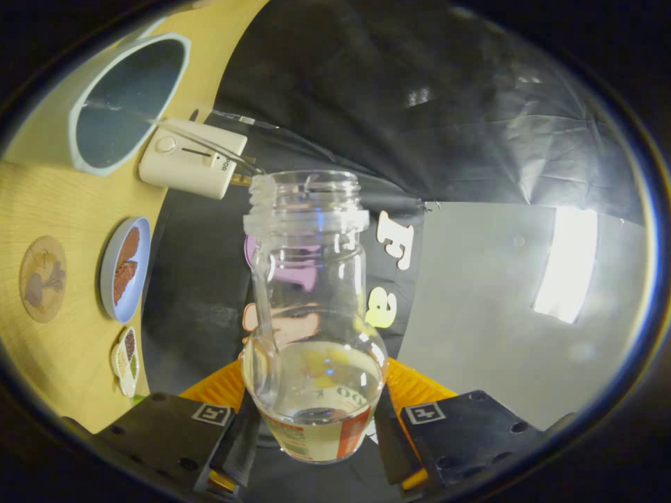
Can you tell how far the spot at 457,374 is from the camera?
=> About 125.1 centimetres
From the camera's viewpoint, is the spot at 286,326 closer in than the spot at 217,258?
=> Yes
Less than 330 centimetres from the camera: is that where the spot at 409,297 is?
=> Yes
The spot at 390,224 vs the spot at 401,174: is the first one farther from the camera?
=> Yes
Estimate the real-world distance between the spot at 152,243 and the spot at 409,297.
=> About 140.3 centimetres
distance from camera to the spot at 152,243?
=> About 55.0 centimetres
